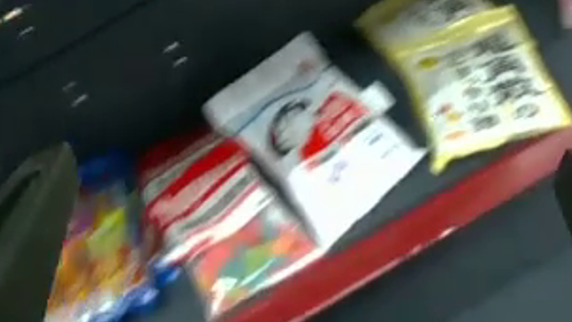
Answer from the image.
Query: From where this photo was taken, how far away is the point at (88,33)? (Unit: m)
Result: 0.688 m
Query: What's the distance from my viewpoint to the point at (569,76)? (Unit: m)
Result: 0.645 m
Query: Determine the distance from the point at (17,57) to the point at (268,262). (Unit: m)
Result: 0.351 m
Query: Which of the two, the point at (268,262) or the point at (476,268), is further from the camera?
Result: The point at (476,268)
Query: how far between the point at (476,268) and the point at (455,16)
(Unit: m)
Result: 0.413 m
Query: From this vantage point, how far off is the point at (455,16)? (Unit: m)
Result: 0.727 m
Query: Estimate depth: the point at (17,57). (Unit: m)
Result: 0.673 m
Query: So how far away from us is the point at (129,247) in this picture? (Unit: m)
Result: 0.641 m
